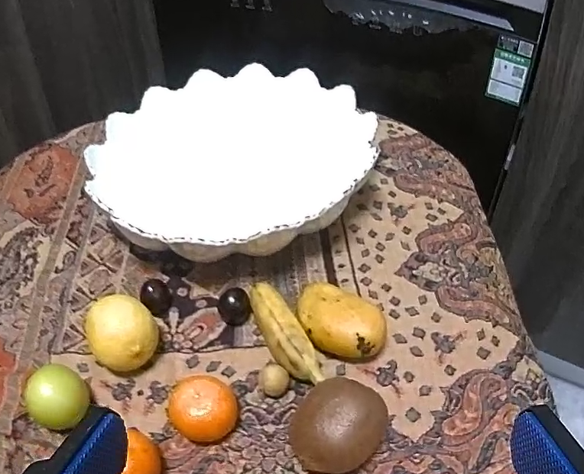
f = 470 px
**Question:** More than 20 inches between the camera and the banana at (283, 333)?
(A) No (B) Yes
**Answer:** A

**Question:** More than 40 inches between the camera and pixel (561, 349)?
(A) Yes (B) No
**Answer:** B

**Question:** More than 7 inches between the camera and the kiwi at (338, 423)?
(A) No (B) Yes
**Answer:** B

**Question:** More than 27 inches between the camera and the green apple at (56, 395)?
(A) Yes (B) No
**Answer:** B

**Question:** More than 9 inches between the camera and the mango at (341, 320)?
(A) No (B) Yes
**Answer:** B

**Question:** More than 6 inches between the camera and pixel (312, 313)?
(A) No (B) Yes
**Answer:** B

